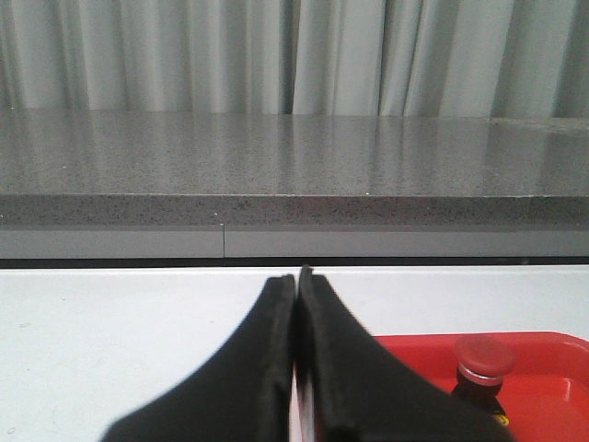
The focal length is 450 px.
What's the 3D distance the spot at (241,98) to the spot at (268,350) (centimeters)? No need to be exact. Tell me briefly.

Around 118 cm.

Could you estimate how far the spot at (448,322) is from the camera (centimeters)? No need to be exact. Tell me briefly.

Estimated at 47 cm.

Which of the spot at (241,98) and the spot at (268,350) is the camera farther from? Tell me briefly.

Farther: the spot at (241,98)

